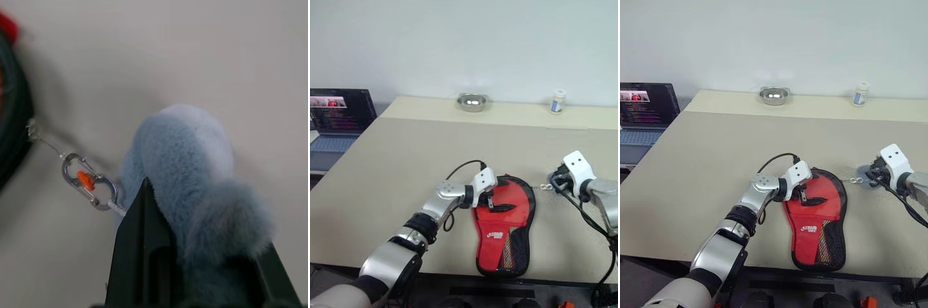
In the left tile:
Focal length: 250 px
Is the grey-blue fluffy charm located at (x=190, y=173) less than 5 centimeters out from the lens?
no
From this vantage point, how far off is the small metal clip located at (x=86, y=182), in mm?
approx. 127 millimeters
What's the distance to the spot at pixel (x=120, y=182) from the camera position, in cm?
approx. 11 centimeters
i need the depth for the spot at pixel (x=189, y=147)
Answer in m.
approx. 0.07 meters
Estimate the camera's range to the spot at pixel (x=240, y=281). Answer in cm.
approx. 6 centimeters
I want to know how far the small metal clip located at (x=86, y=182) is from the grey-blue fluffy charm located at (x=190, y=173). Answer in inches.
approx. 3 inches
